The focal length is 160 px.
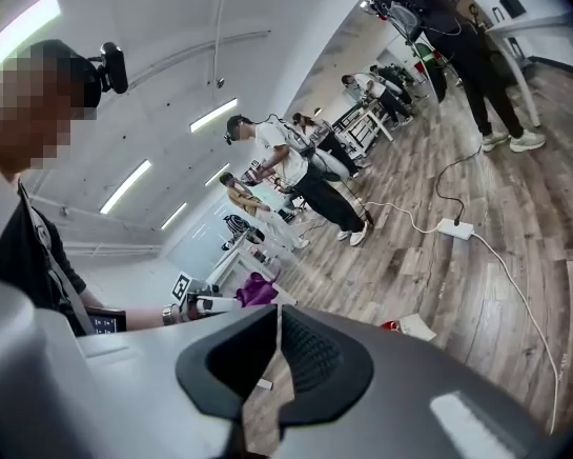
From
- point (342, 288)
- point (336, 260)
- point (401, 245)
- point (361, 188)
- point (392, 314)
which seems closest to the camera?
point (392, 314)

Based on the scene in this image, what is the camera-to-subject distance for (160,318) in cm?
25.9

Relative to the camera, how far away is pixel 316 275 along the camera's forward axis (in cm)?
154.0

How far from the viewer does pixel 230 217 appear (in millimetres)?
2718

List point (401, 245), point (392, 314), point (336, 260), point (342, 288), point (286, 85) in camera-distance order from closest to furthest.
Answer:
point (392, 314) < point (401, 245) < point (342, 288) < point (336, 260) < point (286, 85)

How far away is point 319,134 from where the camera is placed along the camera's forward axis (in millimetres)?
2241

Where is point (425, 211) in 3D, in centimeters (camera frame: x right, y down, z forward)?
(102.7, -13.4, 96.4)

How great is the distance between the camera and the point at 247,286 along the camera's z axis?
0.259 metres

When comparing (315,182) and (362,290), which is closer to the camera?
(362,290)

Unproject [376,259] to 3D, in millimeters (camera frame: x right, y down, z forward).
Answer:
(664, 220, 1075)

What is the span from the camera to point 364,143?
3.403m

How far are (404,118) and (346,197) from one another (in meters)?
2.338

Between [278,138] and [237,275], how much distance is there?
114.4 cm

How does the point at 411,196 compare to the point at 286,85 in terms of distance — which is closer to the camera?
the point at 411,196

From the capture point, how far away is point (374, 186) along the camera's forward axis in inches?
73.40

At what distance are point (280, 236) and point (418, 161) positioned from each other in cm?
203.6

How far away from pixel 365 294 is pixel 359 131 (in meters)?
4.101

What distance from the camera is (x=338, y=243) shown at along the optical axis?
166.3 cm

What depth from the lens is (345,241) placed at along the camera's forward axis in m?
1.579

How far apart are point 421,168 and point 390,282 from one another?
1280 mm

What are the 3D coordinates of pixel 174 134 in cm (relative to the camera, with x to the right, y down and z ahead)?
(-264.9, -226.0, 293.7)

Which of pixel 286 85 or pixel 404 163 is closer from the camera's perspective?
pixel 404 163

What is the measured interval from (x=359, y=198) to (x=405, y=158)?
0.824 meters
